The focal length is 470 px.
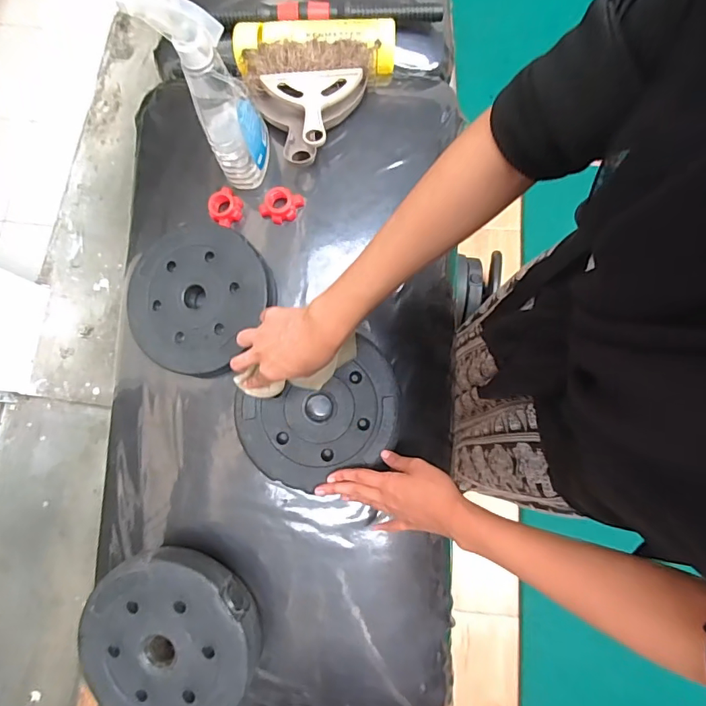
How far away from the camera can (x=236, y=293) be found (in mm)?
555

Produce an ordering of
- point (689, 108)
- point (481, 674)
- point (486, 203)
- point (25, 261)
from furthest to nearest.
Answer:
point (25, 261)
point (481, 674)
point (486, 203)
point (689, 108)

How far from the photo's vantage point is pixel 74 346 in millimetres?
1176

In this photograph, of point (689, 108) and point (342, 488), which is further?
point (342, 488)

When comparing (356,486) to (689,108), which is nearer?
(689,108)

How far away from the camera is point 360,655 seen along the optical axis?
0.56m

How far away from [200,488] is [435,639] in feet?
1.12

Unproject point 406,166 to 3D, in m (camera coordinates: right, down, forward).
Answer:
(0.068, -0.241, 0.602)

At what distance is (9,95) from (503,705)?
2420 millimetres

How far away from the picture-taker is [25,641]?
1098mm

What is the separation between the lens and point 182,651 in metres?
0.49

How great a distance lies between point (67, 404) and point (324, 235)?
0.96m

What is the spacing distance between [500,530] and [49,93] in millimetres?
2090

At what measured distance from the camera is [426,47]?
0.69m

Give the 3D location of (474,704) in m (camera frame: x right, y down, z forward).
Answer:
(0.281, 0.815, 1.103)

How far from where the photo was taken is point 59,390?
45.36 inches

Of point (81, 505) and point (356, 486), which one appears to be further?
point (81, 505)

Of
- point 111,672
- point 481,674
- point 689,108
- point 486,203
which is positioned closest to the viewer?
point 689,108

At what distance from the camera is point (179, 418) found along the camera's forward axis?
22.74 inches

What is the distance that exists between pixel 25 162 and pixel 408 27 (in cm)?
160.7

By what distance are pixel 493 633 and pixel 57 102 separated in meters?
2.21

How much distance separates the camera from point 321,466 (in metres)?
0.53

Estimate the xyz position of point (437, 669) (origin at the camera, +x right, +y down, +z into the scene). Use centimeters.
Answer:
(10.3, 38.5, 57.7)
